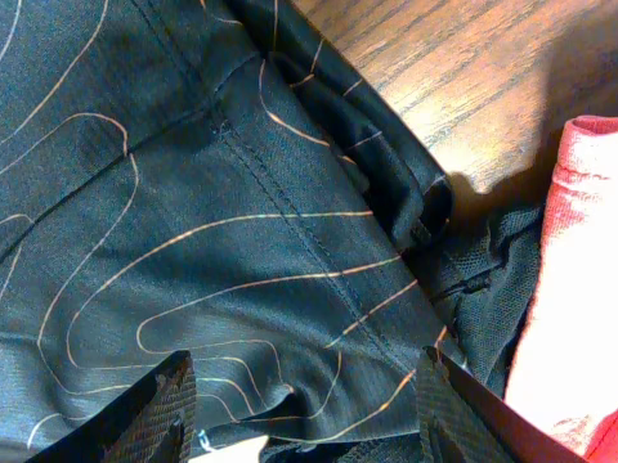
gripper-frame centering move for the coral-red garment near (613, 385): right by 12.6 cm, then down by 5.6 cm
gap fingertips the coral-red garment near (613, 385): 14.9 cm
